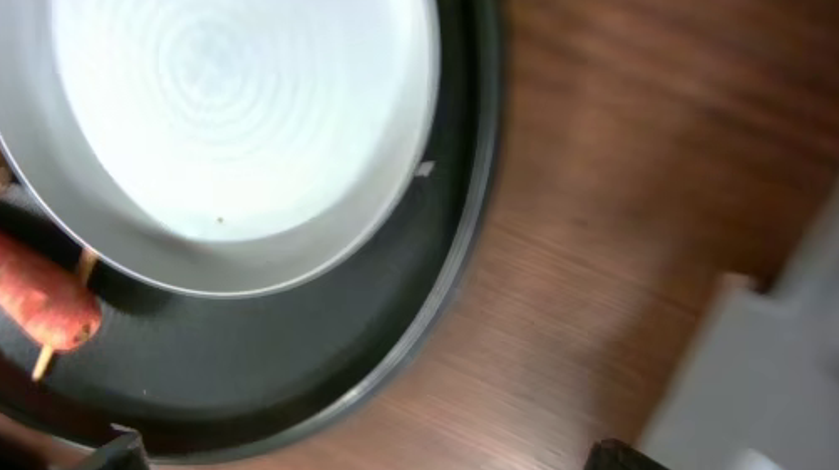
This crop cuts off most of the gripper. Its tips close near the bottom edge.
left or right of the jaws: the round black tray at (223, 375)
left
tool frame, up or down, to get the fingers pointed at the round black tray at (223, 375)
down
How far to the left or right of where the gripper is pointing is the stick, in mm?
left: 140 mm
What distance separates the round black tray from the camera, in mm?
around 280 mm
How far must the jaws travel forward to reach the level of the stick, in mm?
around 175 mm
